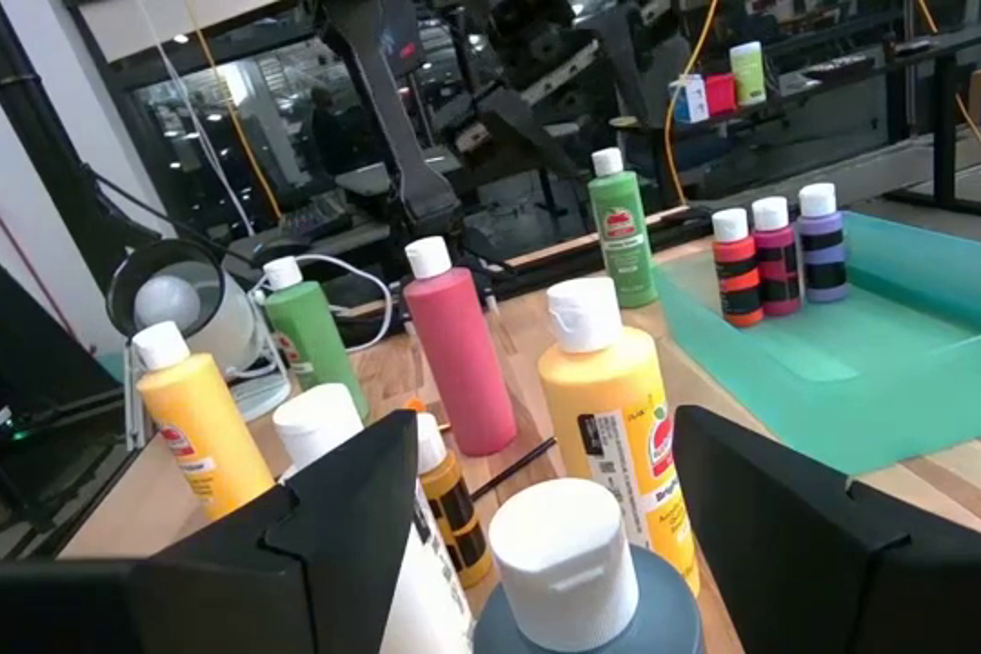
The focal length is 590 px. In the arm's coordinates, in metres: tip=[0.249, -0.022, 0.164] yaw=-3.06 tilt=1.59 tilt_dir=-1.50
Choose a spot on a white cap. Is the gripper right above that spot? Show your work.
White cap: pixel (558, 545)
Where the gripper would land: (599, 569)
Error right in the image ≈ -0.008 m
Error up in the image ≈ 0.005 m
Image right, in the arm's axes = (cos(yaw), sin(yaw)) = (cos(-3.06), sin(-3.06)) = (-0.997, -0.082)
Image up, in the arm's axes = (-sin(yaw), cos(yaw)) = (0.082, -0.997)
Move = error right * image right + error up * image up = -0.008 * (-0.997, -0.082) + 0.005 * (0.082, -0.997) = (0.008, -0.004) m
New position = tip + move = (0.249, -0.022) + (0.008, -0.004) = (0.257, -0.026) m
Distance to move = sqrt(0.008^2 + (-0.004)^2) = 0.009 m
Lined up (within 0.02 m)? 0.009 < 0.02, so yes
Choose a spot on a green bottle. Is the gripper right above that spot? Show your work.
Green bottle: pixel (309, 338)
Where the gripper would land: (599, 569)
Error right in the image ≈ -0.206 m
Error up in the image ≈ 0.380 m
Image right, in the arm's axes = (cos(yaw), sin(yaw)) = (cos(-3.06), sin(-3.06)) = (-0.997, -0.082)
Image up, in the arm's axes = (-sin(yaw), cos(yaw)) = (0.082, -0.997)
Move = error right * image right + error up * image up = -0.206 * (-0.997, -0.082) + 0.380 * (0.082, -0.997) = (0.237, -0.362) m
New position = tip + move = (0.249, -0.022) + (0.237, -0.362) = (0.486, -0.384) m
Distance to move = sqrt(0.237^2 + (-0.362)^2) = 0.433 m
Lined up (within 0.02 m)? 0.433 >= 0.02, so no
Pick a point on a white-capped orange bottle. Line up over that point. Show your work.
White-capped orange bottle: pixel (204, 433)
Where the gripper would land: (599, 569)
Error right in the image ≈ -0.238 m
Error up in the image ≈ 0.242 m
Image right, in the arm's axes = (cos(yaw), sin(yaw)) = (cos(-3.06), sin(-3.06)) = (-0.997, -0.082)
Image up, in the arm's axes = (-sin(yaw), cos(yaw)) = (0.082, -0.997)
Move = error right * image right + error up * image up = -0.238 * (-0.997, -0.082) + 0.242 * (0.082, -0.997) = (0.257, -0.222) m
New position = tip + move = (0.249, -0.022) + (0.257, -0.222) = (0.506, -0.244) m
Distance to move = sqrt(0.257^2 + (-0.222)^2) = 0.340 m
Already lined up (within 0.02 m)? 0.340 >= 0.02, so no
